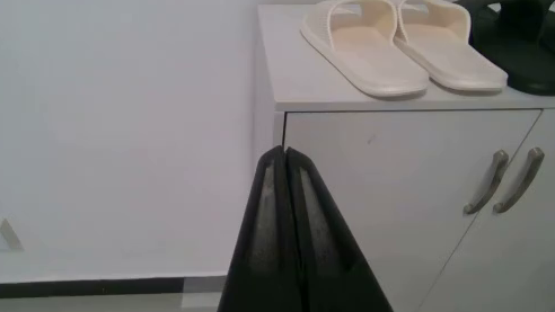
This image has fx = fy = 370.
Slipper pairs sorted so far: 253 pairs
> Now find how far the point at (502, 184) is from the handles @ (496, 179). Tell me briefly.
1.0 in or so.
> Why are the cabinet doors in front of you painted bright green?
The cabinet doors aren't green; they are white.
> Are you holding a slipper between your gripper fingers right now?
No, the gripper is empty.
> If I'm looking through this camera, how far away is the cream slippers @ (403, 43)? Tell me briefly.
Somewhere near 13.5 in.
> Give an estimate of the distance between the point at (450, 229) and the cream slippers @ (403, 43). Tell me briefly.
Roughly 8.0 in in a straight line.
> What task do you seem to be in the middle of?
Possibly handling footwear or opening a cabinet
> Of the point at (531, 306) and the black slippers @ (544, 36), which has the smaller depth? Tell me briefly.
Going with the black slippers @ (544, 36).
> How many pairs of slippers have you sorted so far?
253 pairs
